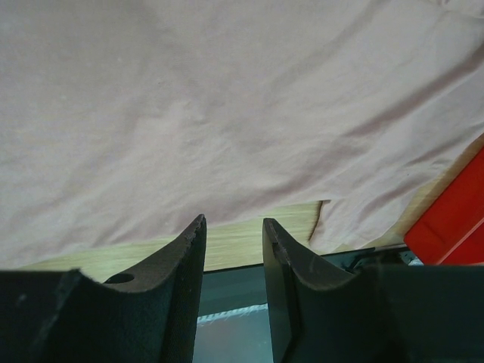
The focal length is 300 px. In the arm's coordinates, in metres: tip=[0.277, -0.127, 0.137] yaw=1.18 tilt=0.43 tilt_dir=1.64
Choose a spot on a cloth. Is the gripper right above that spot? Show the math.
Cloth: at (153, 113)
Going straight down, the gripper lands at: (178, 115)
Error right in the image: about -0.018 m
Error up in the image: about 0.004 m
Image right, in the arm's axes = (cos(yaw), sin(yaw)) = (cos(1.18), sin(1.18)) = (0.381, 0.925)
Image up, in the arm's axes = (-sin(yaw), cos(yaw)) = (-0.925, 0.381)
Move = error right * image right + error up * image up = -0.018 * (0.381, 0.925) + 0.004 * (-0.925, 0.381) = (-0.011, -0.015) m
Goal = tip + move = (0.277, -0.127) + (-0.011, -0.015) = (0.266, -0.142) m
Length of the move = sqrt((-0.011)^2 + (-0.015)^2) = 0.019 m
Lined up (within 0.02 m)? 0.019 < 0.02, so yes
